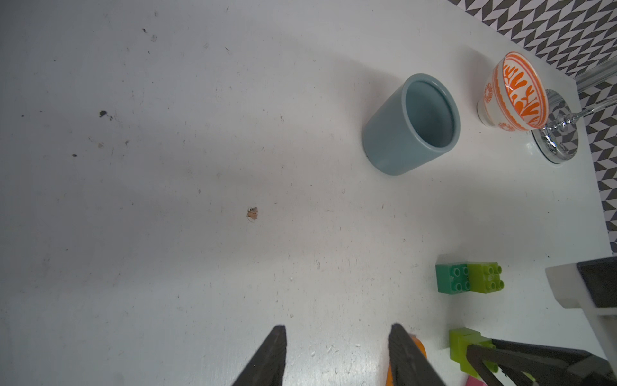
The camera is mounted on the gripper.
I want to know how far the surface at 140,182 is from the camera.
0.171 m.
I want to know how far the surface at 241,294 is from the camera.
0.186 m.
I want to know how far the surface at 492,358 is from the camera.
0.205 m.
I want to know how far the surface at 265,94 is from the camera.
0.225 m.
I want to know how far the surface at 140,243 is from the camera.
0.165 m.
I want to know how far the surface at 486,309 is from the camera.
0.299 m.
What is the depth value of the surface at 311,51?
0.257 m.
